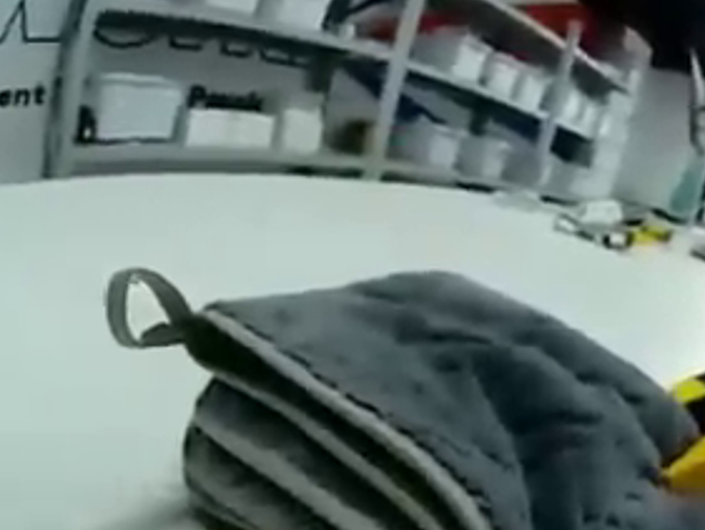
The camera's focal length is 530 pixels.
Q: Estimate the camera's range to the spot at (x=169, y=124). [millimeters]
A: 2318
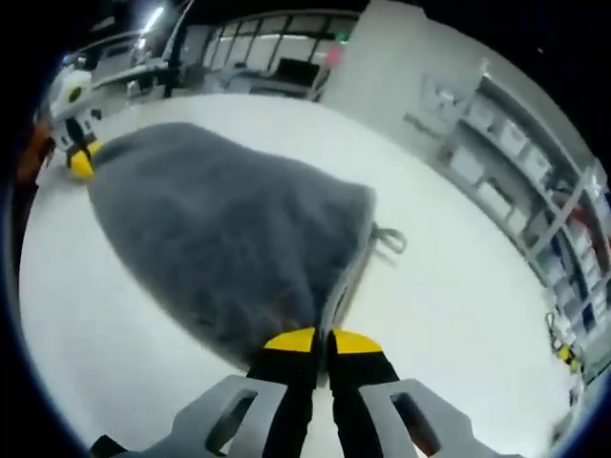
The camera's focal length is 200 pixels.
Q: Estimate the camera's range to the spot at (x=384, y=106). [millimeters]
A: 2134
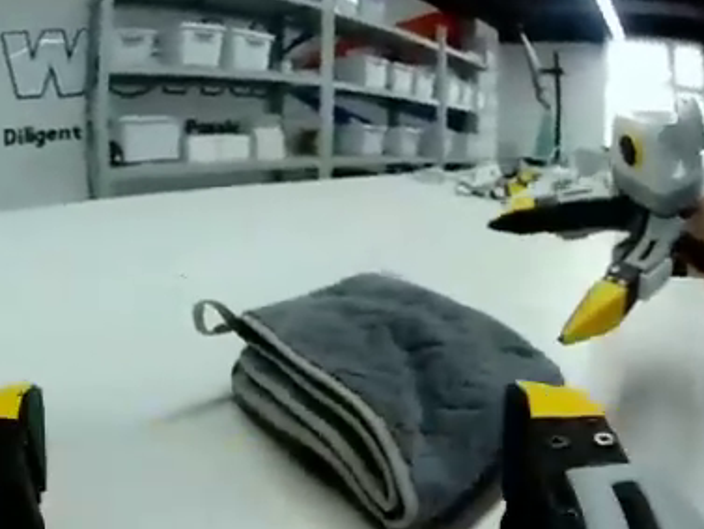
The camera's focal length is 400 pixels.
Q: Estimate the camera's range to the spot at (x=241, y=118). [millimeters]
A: 2946
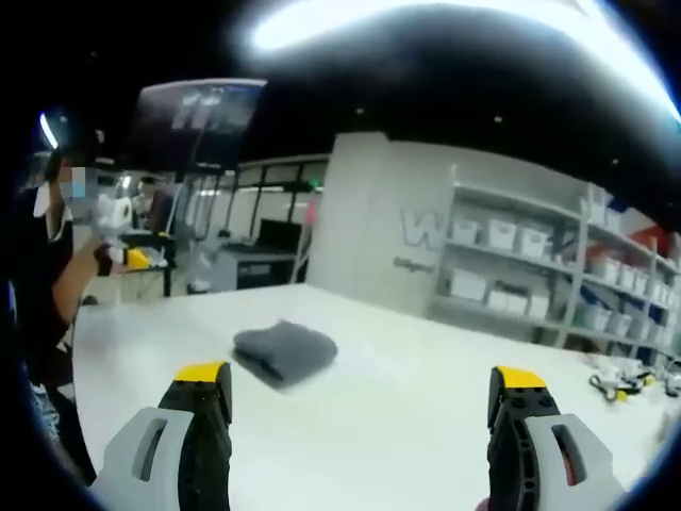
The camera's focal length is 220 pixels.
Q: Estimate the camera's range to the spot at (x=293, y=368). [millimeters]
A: 391
